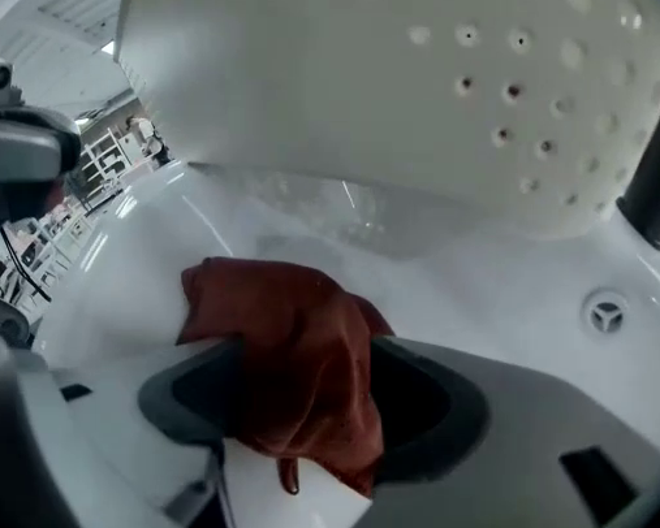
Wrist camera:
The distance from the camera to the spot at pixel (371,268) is 7.6 in.
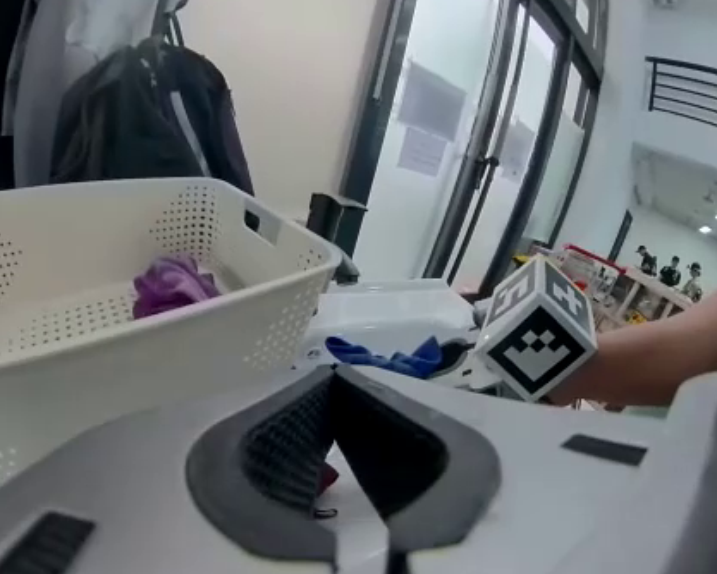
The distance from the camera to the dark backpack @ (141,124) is 10.7 in.
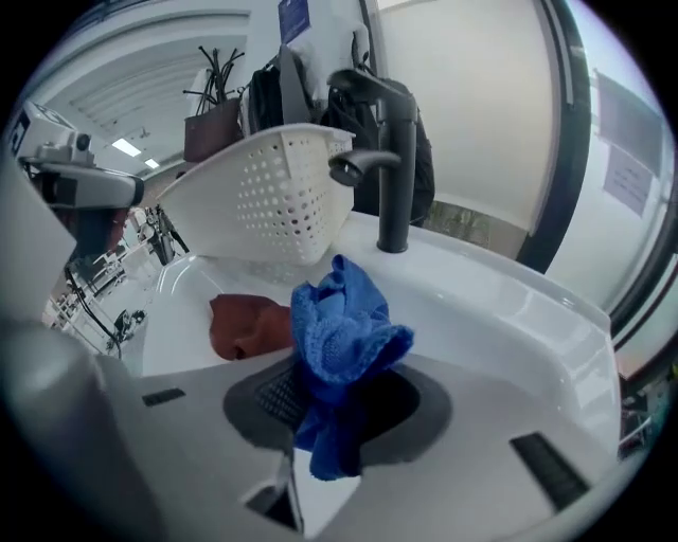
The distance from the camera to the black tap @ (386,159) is 4.9 in.
